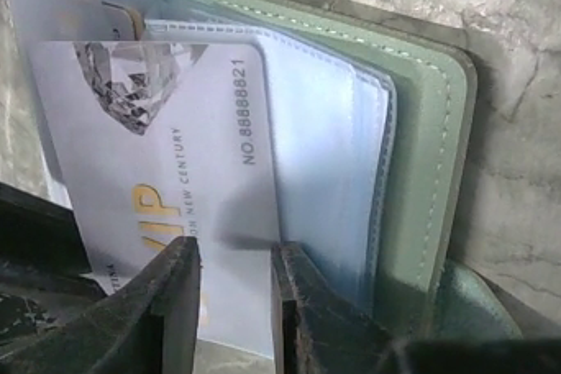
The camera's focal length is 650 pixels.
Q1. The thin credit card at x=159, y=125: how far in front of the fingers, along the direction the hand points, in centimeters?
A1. approximately 1.8 centimeters

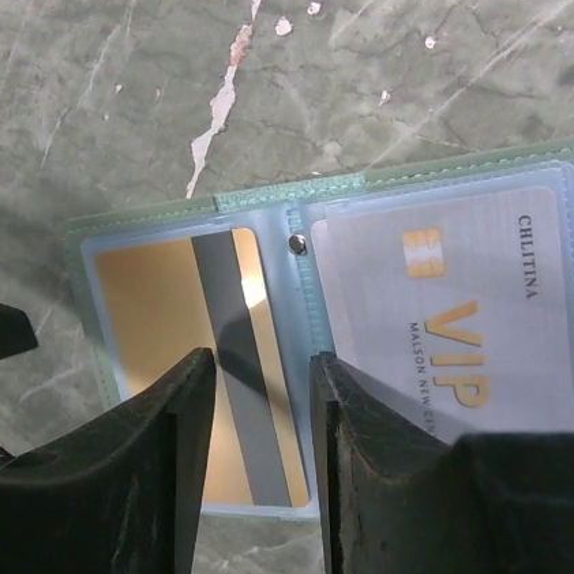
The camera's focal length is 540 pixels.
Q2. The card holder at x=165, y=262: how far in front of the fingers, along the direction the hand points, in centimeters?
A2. approximately 3.0 centimeters

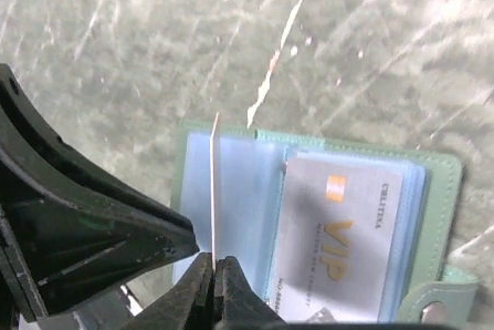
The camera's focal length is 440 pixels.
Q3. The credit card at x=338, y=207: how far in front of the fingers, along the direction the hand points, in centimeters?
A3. approximately 3.8 centimeters

